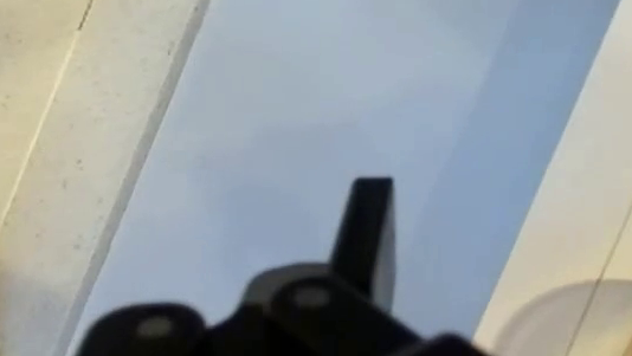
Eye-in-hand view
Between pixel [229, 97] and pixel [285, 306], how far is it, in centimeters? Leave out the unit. 61.5
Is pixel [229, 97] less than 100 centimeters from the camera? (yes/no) yes
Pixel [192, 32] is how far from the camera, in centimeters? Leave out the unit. 73.7
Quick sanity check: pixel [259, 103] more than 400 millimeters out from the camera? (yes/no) yes
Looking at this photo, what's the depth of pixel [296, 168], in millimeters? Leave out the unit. 695
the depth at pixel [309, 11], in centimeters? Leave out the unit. 68.8
